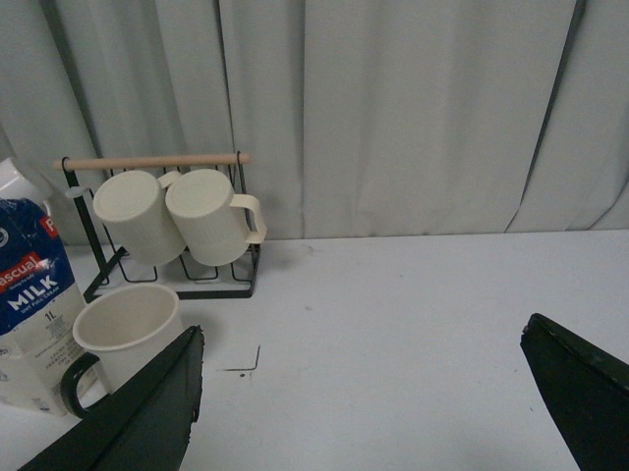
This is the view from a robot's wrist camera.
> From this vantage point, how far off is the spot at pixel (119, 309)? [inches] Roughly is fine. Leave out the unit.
16
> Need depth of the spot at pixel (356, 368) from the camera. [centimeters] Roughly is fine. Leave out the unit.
42
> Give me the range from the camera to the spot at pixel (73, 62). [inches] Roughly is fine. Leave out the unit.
19
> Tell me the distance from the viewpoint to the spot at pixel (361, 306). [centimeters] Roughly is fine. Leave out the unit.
50
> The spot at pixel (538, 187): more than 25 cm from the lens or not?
Yep
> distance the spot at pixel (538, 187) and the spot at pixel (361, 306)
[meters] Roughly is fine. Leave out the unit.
0.33
